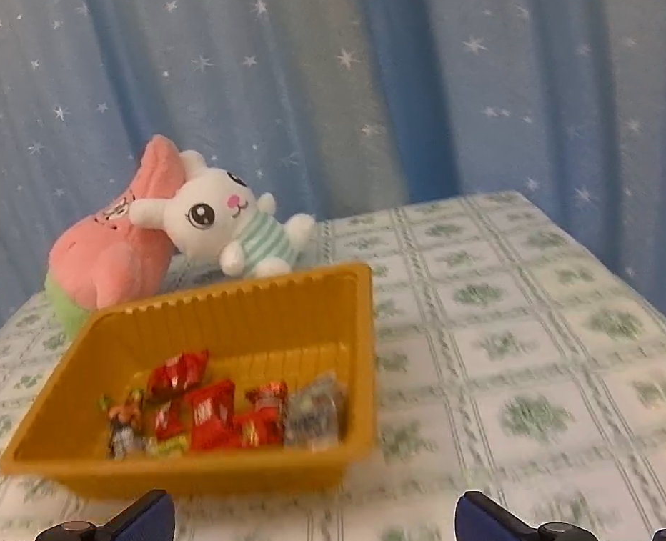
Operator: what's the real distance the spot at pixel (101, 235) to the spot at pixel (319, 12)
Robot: About 39.8 centimeters, straight-line.
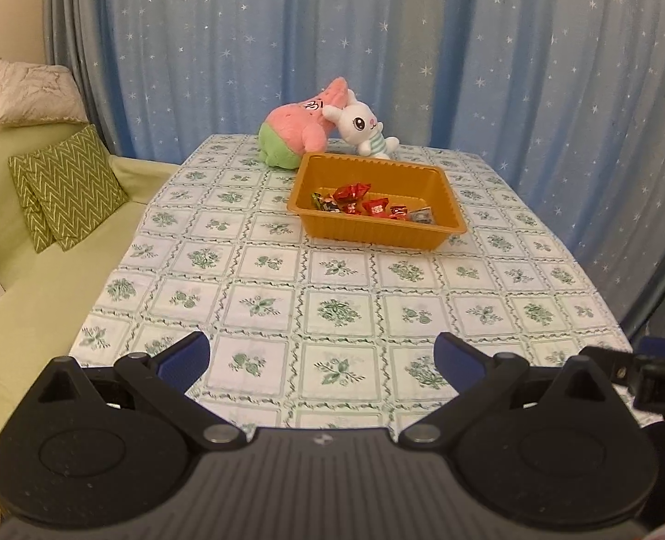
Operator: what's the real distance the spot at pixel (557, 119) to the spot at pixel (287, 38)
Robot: About 88.1 centimeters, straight-line.
